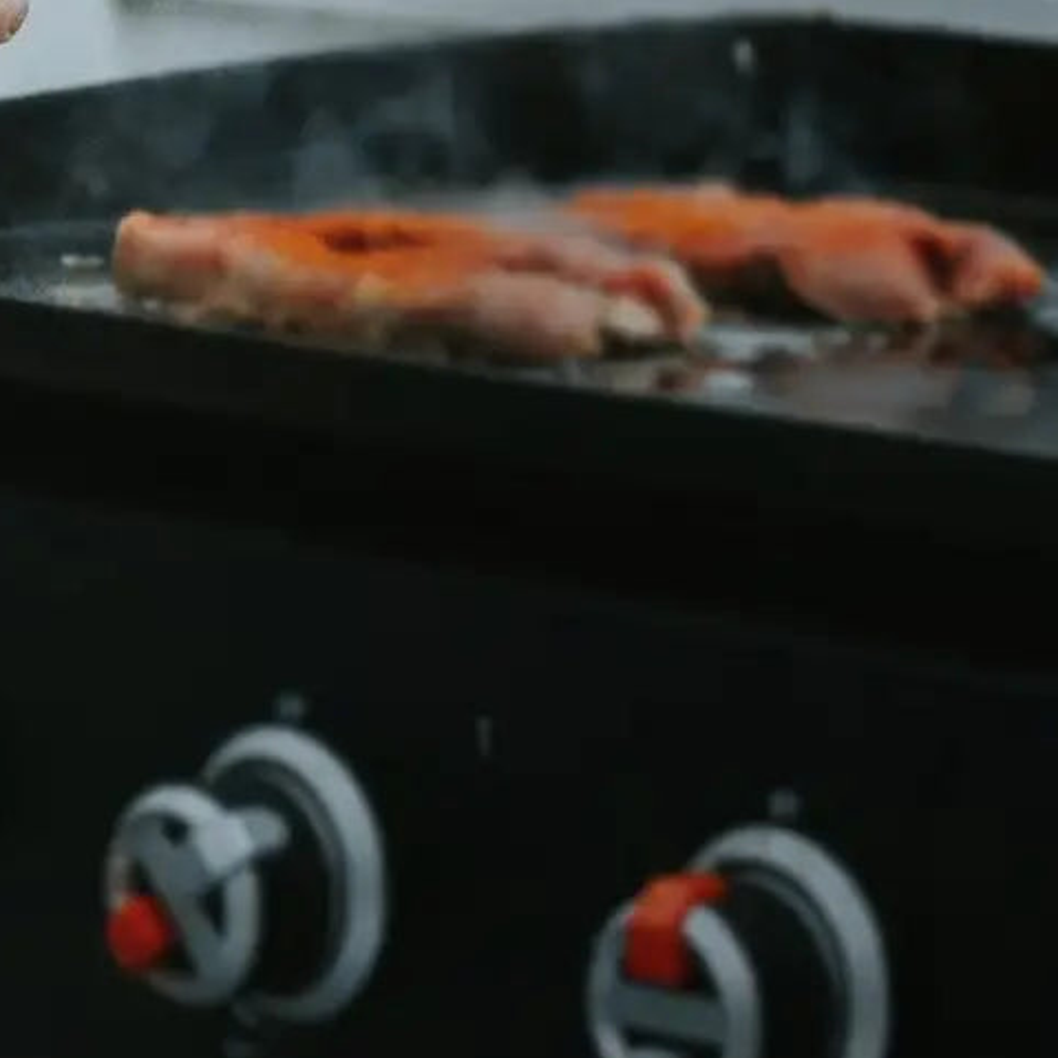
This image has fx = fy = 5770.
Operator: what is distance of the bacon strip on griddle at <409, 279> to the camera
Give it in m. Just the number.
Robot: 1.66
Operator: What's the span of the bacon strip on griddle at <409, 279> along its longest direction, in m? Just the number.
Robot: 0.17
